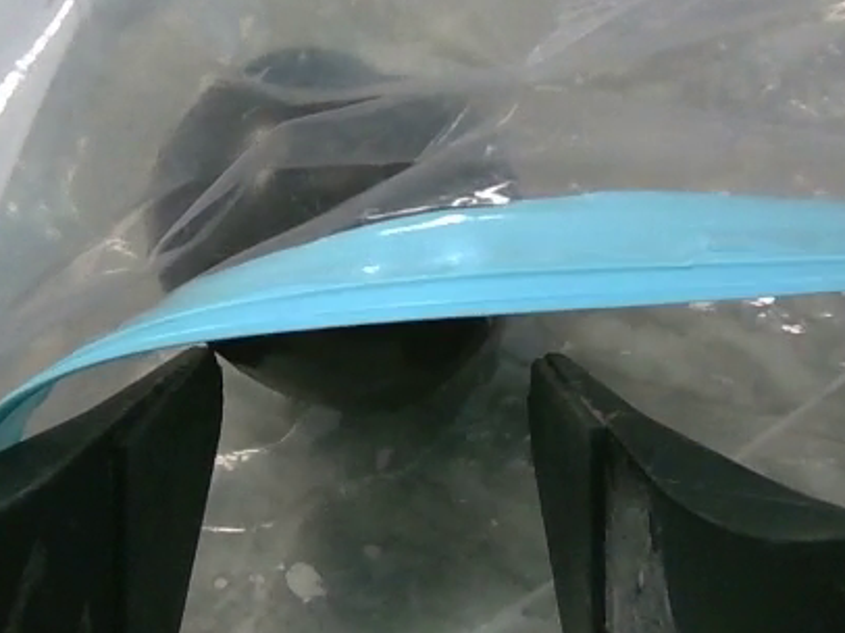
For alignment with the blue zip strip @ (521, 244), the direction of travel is right.
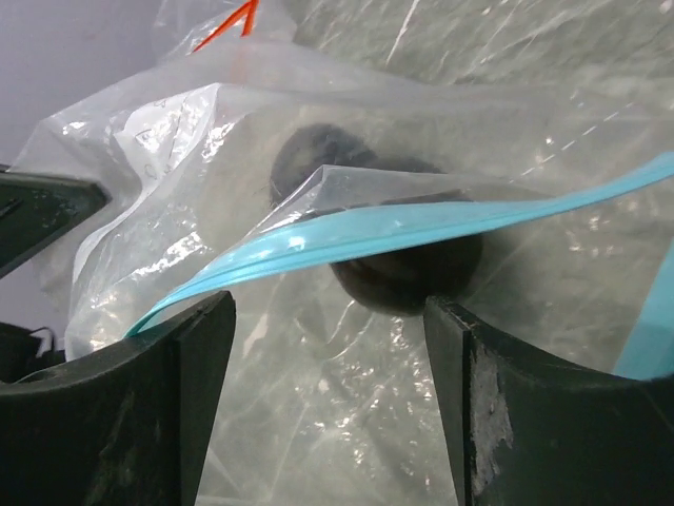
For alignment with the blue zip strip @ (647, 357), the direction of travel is right.
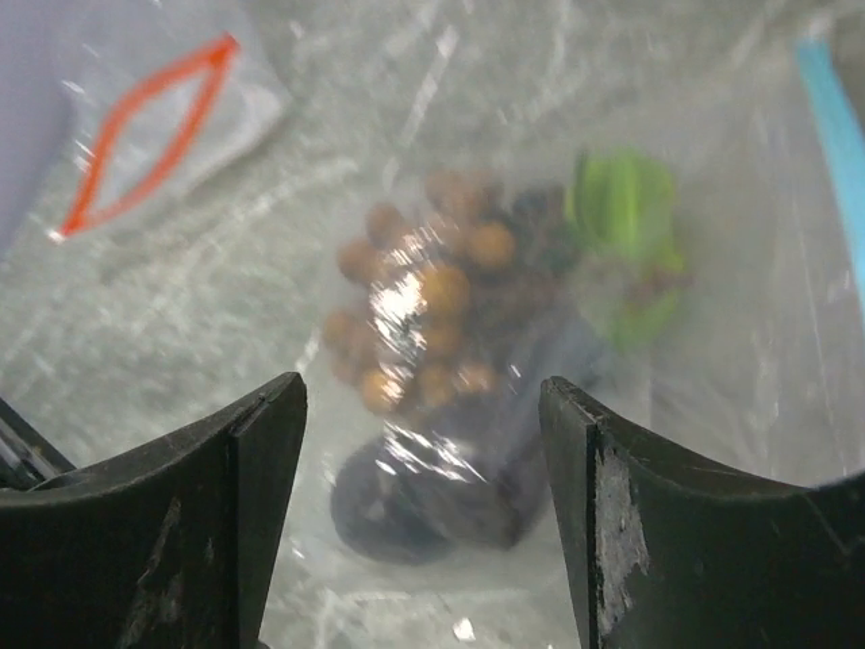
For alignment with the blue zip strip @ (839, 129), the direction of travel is right.
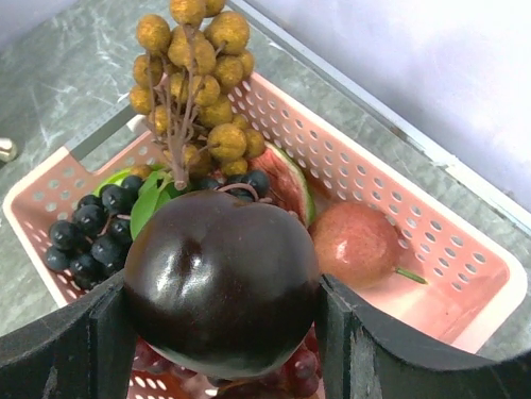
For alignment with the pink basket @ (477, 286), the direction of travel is right.
